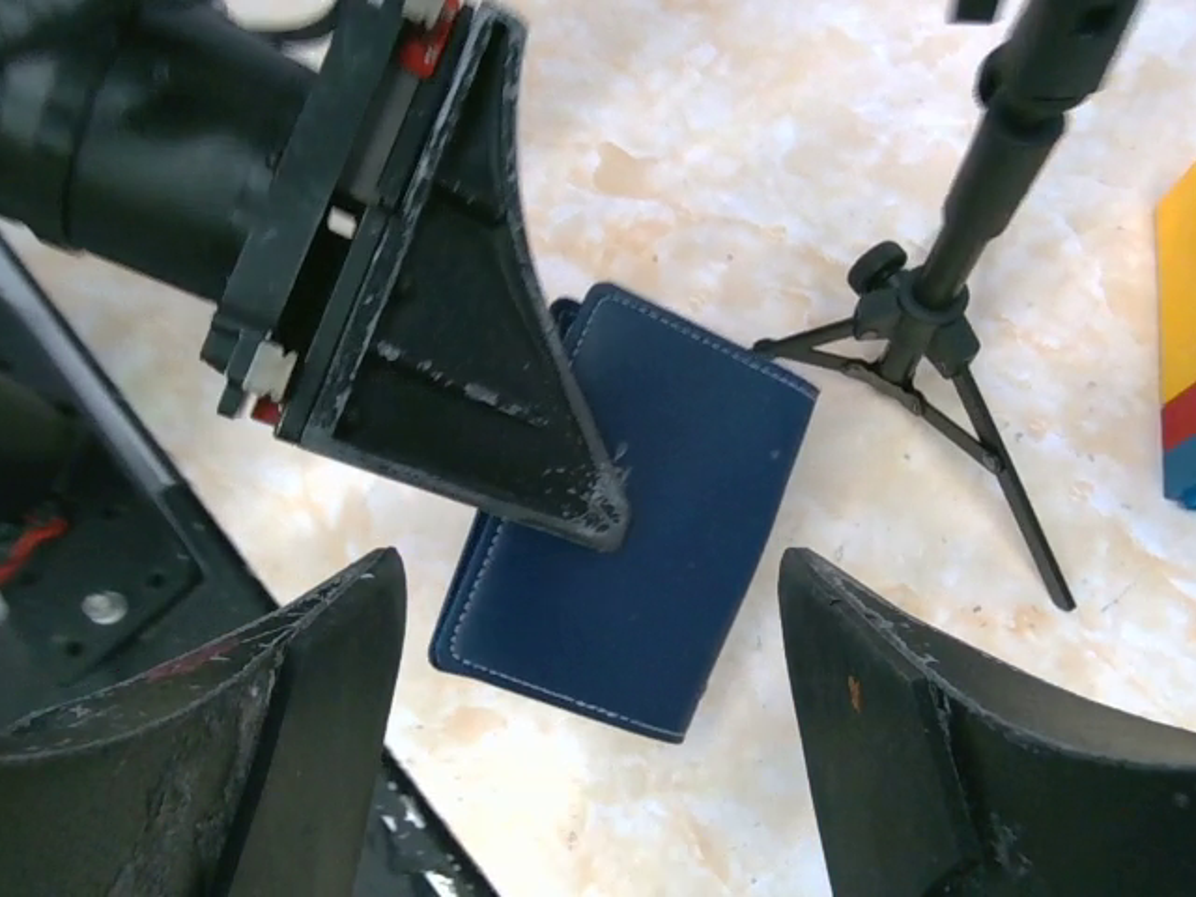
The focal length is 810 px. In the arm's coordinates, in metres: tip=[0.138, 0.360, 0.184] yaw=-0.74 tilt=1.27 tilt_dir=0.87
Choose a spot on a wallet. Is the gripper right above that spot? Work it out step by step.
Wallet: at (587, 626)
Where the gripper would land: (621, 628)
Offset right in the picture ≈ -0.008 m
Offset up in the picture ≈ 0.000 m
Picture right, in the arm's axes = (cos(yaw), sin(yaw)) = (cos(-0.74), sin(-0.74)) = (0.738, -0.674)
Picture up, in the arm's axes = (-sin(yaw), cos(yaw)) = (0.674, 0.738)
Move = offset right × picture right + offset up × picture up = -0.008 × (0.738, -0.674) + 0.000 × (0.674, 0.738) = (-0.006, 0.005) m
Target = tip + move = (0.138, 0.360) + (-0.006, 0.005) = (0.132, 0.365) m
Distance to move = √((-0.006)² + 0.005²) = 0.008 m
Lined up (within 0.02 m)? 0.008 < 0.02, so yes
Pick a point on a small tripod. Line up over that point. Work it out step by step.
Small tripod: at (1045, 70)
Where the gripper would land: (621, 628)
Offset right in the picture ≈ 0.097 m
Offset up in the picture ≈ 0.100 m
Picture right, in the arm's axes = (cos(yaw), sin(yaw)) = (cos(-0.74), sin(-0.74)) = (0.738, -0.674)
Picture up, in the arm's axes = (-sin(yaw), cos(yaw)) = (0.674, 0.738)
Move = offset right × picture right + offset up × picture up = 0.097 × (0.738, -0.674) + 0.100 × (0.674, 0.738) = (0.139, 0.008) m
Target = tip + move = (0.138, 0.360) + (0.139, 0.008) = (0.277, 0.368) m
Distance to move = √(0.139² + 0.008²) = 0.139 m
Lined up before the move (within 0.02 m)? 0.139 ≥ 0.02, so no
